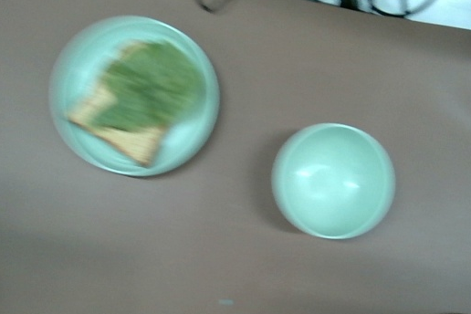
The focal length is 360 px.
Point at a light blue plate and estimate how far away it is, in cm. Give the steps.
Pixel: (95, 46)
Edges: (55, 64), (213, 127)
Size in the image = √((213 - 55)² + (127 - 64)²) = 170 px
Real size ≈ 22.5 cm
Distance from the camera = focal length · real size / size in the image = 360 · 22.5 / 170 = 47.6 cm
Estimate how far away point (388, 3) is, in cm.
46.8
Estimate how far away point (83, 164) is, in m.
0.461
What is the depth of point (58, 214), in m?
0.459
